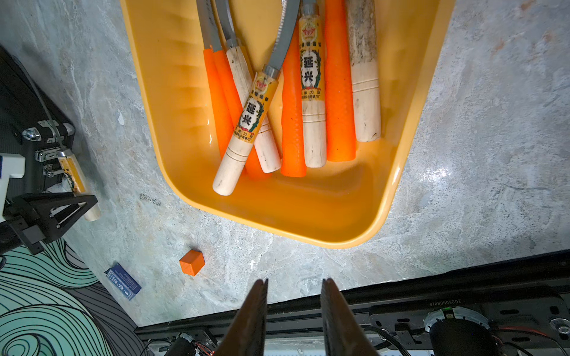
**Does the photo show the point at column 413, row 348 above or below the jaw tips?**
Below.

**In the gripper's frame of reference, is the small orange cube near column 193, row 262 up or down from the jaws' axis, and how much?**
Down: 21.1 centimetres.

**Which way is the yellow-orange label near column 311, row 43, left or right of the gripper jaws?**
Right.

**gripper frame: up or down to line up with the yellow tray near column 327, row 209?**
Down.

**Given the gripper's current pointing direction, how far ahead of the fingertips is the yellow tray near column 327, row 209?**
12.0 centimetres.

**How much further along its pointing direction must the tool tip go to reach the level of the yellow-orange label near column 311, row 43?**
14.5 centimetres.

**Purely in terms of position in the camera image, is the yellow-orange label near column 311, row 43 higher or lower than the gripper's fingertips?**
Higher.

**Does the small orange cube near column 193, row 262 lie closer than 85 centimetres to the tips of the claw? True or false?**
True.

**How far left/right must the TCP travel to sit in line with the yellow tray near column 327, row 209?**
Right: 4.0 centimetres.

